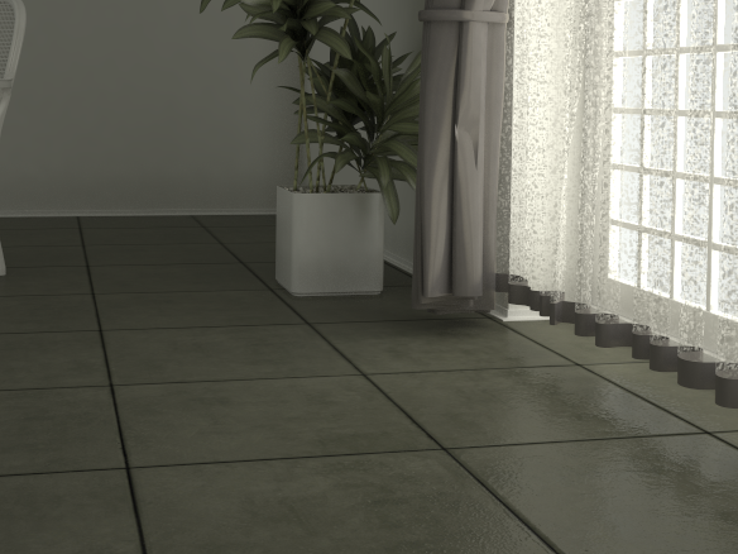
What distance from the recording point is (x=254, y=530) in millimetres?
1844

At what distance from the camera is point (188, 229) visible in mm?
5575

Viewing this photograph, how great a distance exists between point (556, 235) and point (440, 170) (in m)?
0.39

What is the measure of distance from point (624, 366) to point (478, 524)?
3.97 ft

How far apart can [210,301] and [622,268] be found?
59.2 inches

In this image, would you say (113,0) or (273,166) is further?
(273,166)

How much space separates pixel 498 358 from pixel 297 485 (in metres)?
1.11

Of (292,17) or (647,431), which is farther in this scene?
(292,17)

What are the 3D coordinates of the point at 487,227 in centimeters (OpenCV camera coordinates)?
(35, -15, 336)

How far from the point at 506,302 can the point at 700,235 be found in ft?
4.16

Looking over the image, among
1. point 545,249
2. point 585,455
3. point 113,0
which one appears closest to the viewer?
point 585,455

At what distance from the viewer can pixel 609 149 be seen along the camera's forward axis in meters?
2.67

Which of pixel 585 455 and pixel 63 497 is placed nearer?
pixel 63 497

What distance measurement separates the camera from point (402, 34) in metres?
4.49

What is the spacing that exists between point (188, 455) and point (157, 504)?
250 mm

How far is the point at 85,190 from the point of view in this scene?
6048mm

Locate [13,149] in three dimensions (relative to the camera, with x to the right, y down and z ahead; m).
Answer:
(-1.92, -0.68, 5.91)

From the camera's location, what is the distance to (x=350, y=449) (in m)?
2.26

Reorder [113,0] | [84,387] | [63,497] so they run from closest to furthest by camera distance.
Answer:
[63,497]
[84,387]
[113,0]

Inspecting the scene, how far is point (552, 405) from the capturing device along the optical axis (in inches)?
103

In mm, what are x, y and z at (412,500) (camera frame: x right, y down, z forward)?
(73, 379, 2000)

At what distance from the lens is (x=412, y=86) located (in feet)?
11.9

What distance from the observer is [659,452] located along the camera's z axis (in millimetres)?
2302
